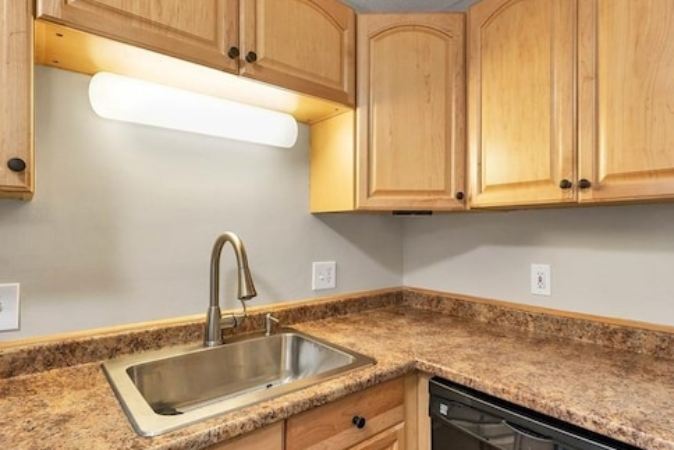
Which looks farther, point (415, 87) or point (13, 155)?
point (415, 87)

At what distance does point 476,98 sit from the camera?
136 cm

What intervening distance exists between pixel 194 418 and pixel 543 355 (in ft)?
3.27

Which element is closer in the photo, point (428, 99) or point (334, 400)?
point (334, 400)

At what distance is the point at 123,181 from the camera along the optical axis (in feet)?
4.20

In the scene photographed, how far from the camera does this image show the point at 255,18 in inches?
47.1

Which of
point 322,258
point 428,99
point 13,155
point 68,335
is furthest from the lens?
point 322,258

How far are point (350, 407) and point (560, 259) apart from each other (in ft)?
3.11

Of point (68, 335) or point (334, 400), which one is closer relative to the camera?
point (334, 400)

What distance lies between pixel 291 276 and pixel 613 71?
1290mm

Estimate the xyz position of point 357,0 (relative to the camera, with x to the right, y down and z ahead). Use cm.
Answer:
(10, -103, 181)

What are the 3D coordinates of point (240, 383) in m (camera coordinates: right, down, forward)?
(-0.32, 0.54, 1.36)

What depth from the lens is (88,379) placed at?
107 cm

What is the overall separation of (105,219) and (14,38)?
1.75 ft

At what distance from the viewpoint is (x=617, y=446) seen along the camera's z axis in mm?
763

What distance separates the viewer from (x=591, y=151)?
1.05 m

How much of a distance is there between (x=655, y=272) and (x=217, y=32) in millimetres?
1504

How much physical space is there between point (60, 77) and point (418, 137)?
3.69 ft

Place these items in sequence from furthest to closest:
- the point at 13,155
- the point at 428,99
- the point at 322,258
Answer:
the point at 322,258 > the point at 428,99 > the point at 13,155

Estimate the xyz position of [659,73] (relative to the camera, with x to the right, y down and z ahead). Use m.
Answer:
(0.81, -0.38, 0.93)

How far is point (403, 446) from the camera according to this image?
46.1 inches

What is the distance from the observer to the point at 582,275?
1.34 metres

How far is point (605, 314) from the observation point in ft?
4.22
